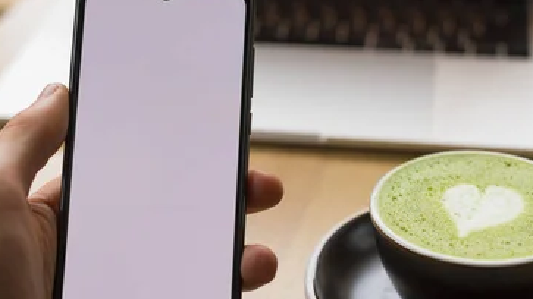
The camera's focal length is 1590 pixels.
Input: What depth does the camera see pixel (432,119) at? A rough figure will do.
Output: 894 millimetres
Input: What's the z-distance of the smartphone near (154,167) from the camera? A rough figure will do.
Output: 714 millimetres
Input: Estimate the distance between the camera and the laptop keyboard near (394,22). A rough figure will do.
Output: 989 millimetres
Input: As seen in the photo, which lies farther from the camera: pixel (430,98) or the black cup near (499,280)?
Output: pixel (430,98)
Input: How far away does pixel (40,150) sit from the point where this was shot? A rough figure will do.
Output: 707 millimetres
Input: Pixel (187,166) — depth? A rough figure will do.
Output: 712 millimetres
